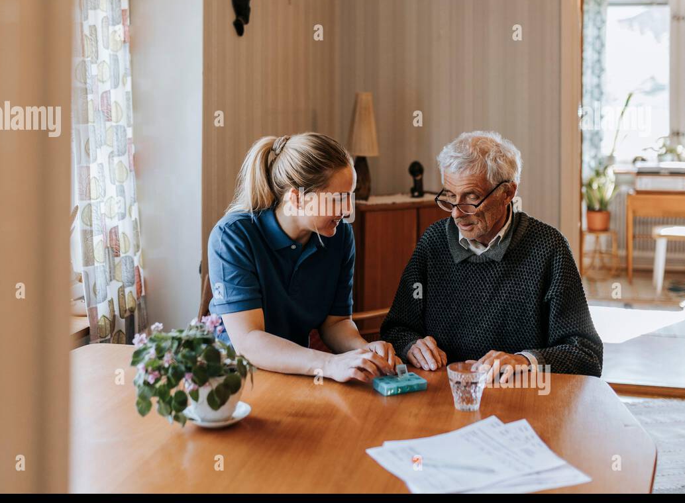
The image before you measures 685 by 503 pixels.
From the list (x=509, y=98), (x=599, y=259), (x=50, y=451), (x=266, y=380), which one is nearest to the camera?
(x=50, y=451)

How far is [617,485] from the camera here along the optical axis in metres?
1.20

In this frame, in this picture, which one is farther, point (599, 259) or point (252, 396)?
point (599, 259)

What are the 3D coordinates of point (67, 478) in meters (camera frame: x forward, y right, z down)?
(0.54, -0.19, 0.16)

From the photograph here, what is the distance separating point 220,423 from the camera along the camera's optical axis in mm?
1402

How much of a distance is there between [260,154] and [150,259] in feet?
3.42

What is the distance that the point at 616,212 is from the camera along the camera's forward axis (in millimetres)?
7839

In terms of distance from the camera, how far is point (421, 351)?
1.87 metres

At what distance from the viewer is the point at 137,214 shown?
2.80 m

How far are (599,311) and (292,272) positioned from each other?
4.68 meters

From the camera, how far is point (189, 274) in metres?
2.86

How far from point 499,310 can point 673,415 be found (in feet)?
7.23

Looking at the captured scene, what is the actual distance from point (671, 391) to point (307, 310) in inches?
111

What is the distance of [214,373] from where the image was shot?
135cm

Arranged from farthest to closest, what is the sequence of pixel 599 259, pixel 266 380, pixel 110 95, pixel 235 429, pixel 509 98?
1. pixel 599 259
2. pixel 509 98
3. pixel 110 95
4. pixel 266 380
5. pixel 235 429

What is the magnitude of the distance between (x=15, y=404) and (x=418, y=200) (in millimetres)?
3593

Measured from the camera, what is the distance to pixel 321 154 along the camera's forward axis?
1.92 m

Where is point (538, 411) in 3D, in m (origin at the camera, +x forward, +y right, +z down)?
(1.54, 0.38, 0.31)

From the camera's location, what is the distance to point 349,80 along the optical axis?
14.7ft

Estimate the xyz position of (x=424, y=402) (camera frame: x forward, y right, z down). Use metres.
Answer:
(1.59, 0.16, 0.30)

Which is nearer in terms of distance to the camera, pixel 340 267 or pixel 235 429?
pixel 235 429

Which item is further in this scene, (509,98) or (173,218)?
(509,98)

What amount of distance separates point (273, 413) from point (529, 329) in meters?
0.83
